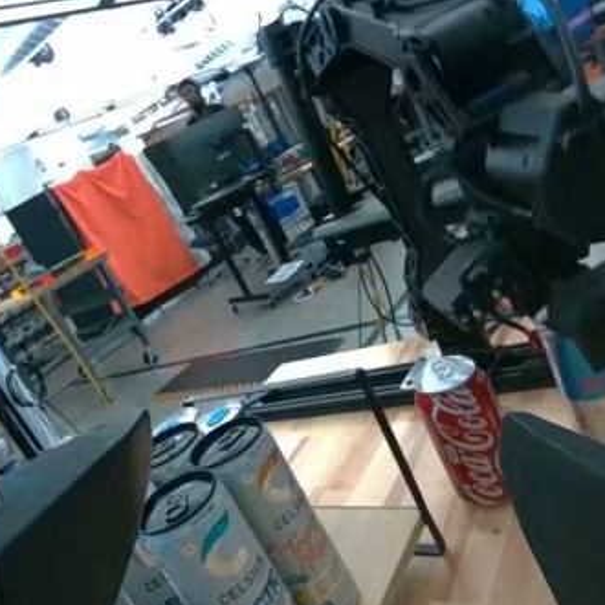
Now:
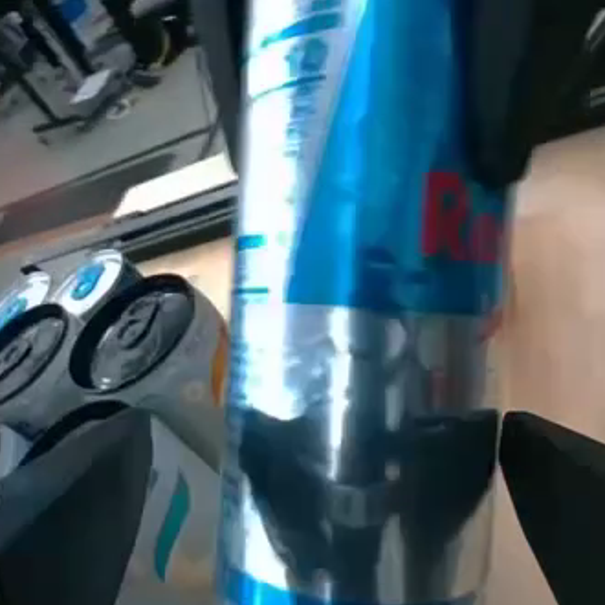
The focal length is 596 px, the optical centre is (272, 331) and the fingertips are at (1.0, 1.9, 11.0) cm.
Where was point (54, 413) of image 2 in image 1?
[175, 475]
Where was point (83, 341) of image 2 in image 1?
[201, 443]
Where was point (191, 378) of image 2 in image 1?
[248, 471]
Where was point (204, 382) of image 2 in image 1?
[254, 475]
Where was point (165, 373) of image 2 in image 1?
[235, 464]
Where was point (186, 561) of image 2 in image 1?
[218, 559]
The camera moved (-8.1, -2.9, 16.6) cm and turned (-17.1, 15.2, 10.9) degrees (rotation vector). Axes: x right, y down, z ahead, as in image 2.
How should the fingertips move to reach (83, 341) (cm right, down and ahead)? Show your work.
Same point in image 1: (201, 443)
Lens distortion: small
With the camera's turn undone = (201, 443) rotated by (17.1, -15.2, -10.9) degrees = (41, 293)
Disparity in y = 293 - 341 = -48 px
Pixels from centre = 293 - 331 = -38 px
Depth = (focal length * move down - pixels from centre * move ahead) / disparity = (596 * (-2.9) - (-38) * 16.6) / (-48) = (-1728.4 - (-630.8)) / (-48) = -1097.6 / (-48) = 22.9 cm
Right of the camera = (x - centre x) * depth / focal length = (83 - 272) * 22.9 / 596 = -7.3 cm
Down from the camera = (y - centre y) * depth / focal length = (341 - 331) * 22.9 / 596 = 0.4 cm
Offset = (right, down, depth) - fingertips = (-7.3, 0.4, 22.9) - (1.0, 1.9, 11.0) = (-8.3, -1.5, 11.9) cm
Is that point where the fingertips would close? no
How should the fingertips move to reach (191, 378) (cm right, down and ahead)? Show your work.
Same point in image 1: (248, 471)
Lens distortion: small
With the camera's turn undone = (248, 471) rotated by (17.1, -15.2, -10.9) degrees = (97, 310)
Disparity in x = 97 - 191 = -94 px
Pixels from centre = 97 - 272 = -175 px
Depth = (focal length * move right - pixels from centre * move ahead) / disparity = (596 * (-8.1) - (-175) * 16.6) / (-94) = (-4827.6 - (-2905)) / (-94) = -1922.6 / (-94) = 20.5 cm
Right of the camera = (x - centre x) * depth / focal length = (191 - 272) * 20.5 / 596 = -2.8 cm
Down from the camera = (y - centre y) * depth / focal length = (378 - 331) * 20.5 / 596 = 1.6 cm
Offset = (right, down, depth) - fingertips = (-2.8, 1.6, 20.5) - (1.0, 1.9, 11.0) = (-3.8, -0.3, 9.5) cm
Is that point where the fingertips would close? no
